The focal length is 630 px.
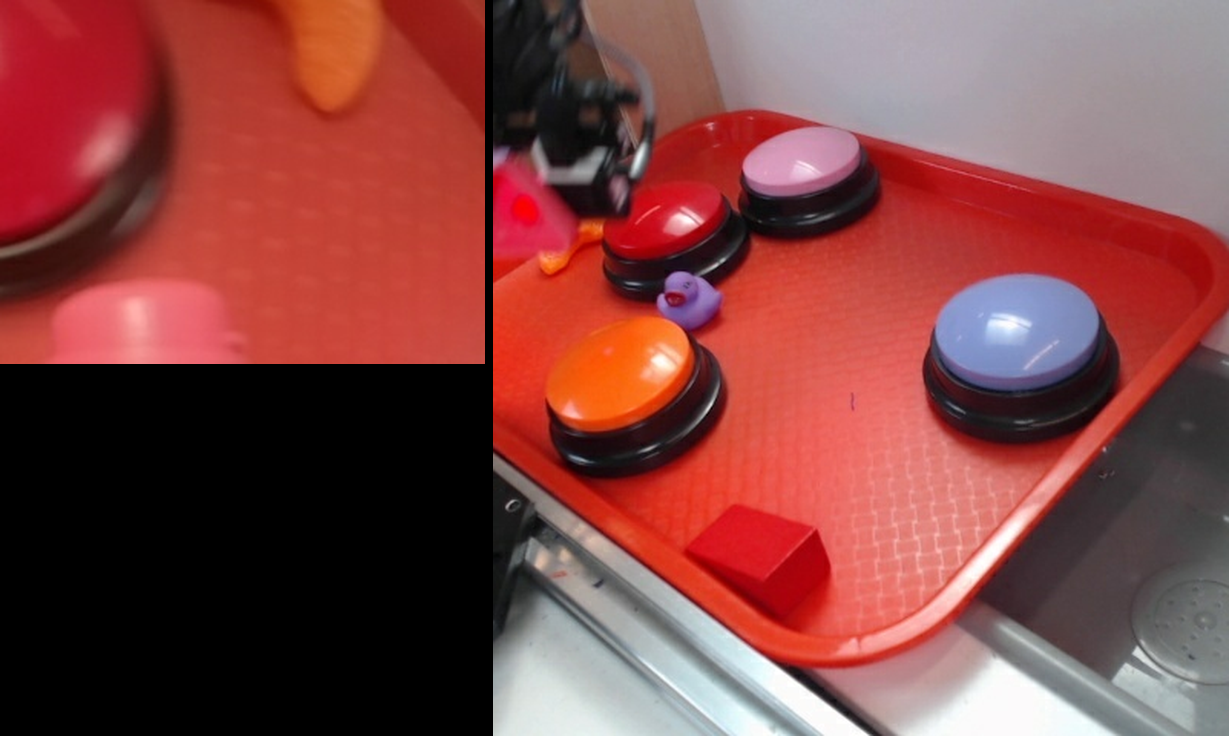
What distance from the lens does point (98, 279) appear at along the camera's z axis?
0.14 metres

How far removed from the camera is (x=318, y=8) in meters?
0.16

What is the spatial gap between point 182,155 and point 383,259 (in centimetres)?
5.6

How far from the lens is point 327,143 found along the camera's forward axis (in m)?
0.16

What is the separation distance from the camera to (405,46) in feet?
0.57

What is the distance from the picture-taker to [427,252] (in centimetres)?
16.0

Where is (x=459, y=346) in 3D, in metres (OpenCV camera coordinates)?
(0.054, 0.040, 0.155)

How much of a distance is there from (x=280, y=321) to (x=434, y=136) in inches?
2.53

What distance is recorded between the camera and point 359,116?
0.545 feet

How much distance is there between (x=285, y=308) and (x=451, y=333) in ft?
0.14

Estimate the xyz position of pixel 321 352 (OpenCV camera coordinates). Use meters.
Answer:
(0.019, 0.040, 0.146)

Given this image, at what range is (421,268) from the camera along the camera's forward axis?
15.9cm

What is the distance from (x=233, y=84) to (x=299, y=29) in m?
0.02

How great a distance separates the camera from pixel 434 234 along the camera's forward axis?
0.16 meters

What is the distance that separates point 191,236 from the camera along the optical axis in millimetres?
146

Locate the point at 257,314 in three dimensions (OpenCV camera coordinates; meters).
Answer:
(0.004, 0.030, 0.145)
